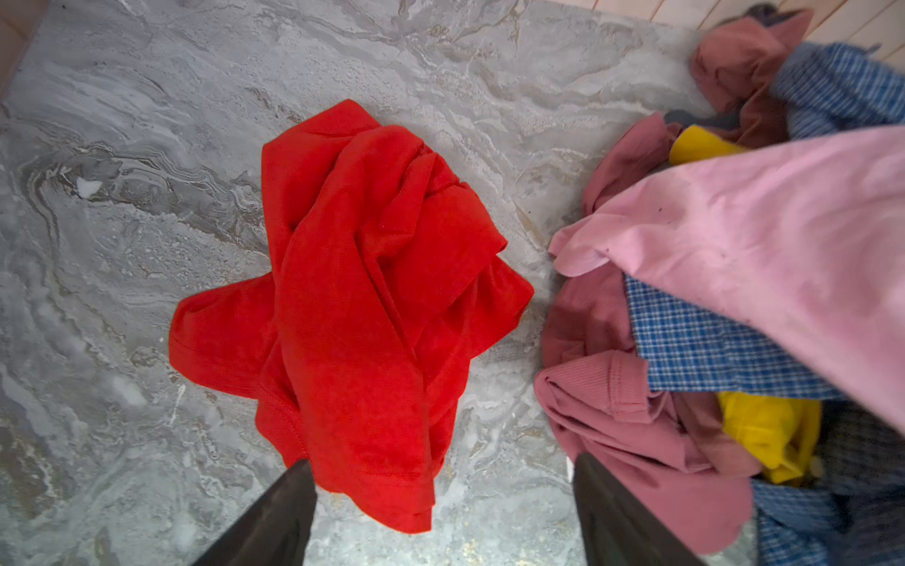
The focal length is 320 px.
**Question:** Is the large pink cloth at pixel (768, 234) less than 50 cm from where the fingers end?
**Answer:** Yes.

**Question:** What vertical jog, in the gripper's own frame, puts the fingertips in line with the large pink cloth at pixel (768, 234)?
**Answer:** Up: 2.9 cm.

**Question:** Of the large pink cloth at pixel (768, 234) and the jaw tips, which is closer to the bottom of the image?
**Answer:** The jaw tips.

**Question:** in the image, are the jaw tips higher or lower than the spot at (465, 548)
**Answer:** Higher.

